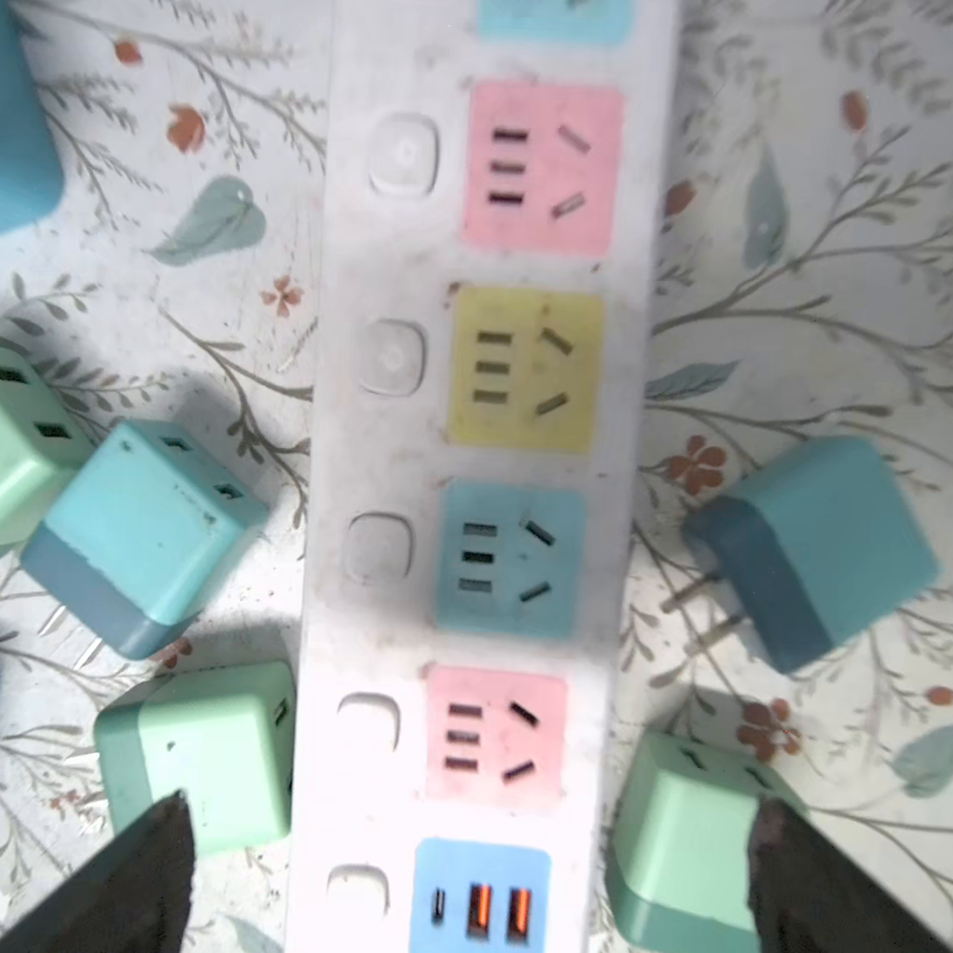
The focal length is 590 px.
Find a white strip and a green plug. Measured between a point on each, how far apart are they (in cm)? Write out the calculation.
White strip: pixel (392, 459), depth: about 13.8 cm
Green plug: pixel (681, 856), depth: about 14.9 cm
Gap in the image plane: about 11.9 cm
Depth gap = 14.9 - 13.8 = 1.1 cm
Total distance = sqrt(gap in the image plane^2 + depth gap^2) = sqrt(11.9^2 + 1.1^2) = 12.0 cm
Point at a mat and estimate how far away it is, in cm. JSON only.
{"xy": [936, 216], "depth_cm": 15.8}
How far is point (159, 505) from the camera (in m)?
0.147
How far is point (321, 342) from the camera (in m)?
0.137
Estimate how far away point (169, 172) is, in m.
0.164
